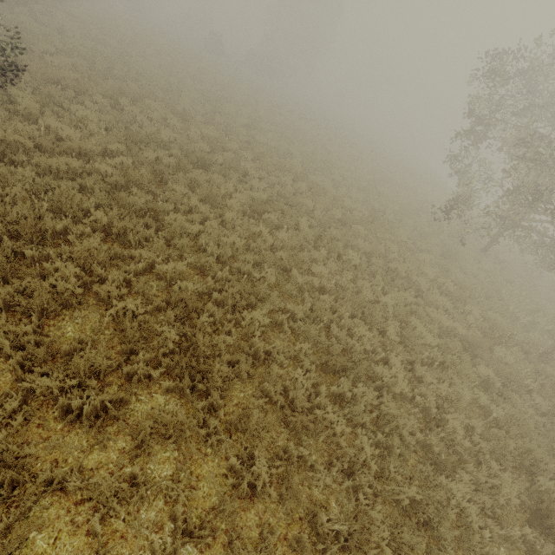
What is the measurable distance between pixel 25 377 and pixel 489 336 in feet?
40.2

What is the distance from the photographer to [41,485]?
3.03m

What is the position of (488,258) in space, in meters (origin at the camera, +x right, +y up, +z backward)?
(11.43, 1.01, -15.02)

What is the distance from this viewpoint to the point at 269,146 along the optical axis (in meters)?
15.8

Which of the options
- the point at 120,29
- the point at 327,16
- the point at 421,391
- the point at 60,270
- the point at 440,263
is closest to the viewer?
the point at 60,270

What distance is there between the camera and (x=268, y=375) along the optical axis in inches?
194

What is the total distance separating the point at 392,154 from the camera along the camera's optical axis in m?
34.3

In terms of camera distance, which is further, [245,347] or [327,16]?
[327,16]

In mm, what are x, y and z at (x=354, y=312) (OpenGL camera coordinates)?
(2002, -916, -7238)

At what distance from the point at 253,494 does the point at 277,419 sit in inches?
44.3

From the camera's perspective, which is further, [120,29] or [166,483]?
[120,29]

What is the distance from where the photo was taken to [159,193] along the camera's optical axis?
820 centimetres

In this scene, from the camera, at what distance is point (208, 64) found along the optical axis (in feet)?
96.0

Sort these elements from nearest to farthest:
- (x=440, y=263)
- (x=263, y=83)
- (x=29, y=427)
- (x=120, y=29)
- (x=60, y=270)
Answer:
(x=29, y=427), (x=60, y=270), (x=440, y=263), (x=120, y=29), (x=263, y=83)

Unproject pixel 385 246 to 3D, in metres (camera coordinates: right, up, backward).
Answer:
(4.56, 1.30, -11.71)

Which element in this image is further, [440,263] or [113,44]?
[113,44]

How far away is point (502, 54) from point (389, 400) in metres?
17.1

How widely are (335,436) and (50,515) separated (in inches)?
155

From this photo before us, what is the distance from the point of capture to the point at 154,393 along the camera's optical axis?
14.1 feet

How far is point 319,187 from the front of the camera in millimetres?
13844

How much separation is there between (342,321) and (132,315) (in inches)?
182

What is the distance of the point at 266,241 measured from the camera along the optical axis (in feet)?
28.9
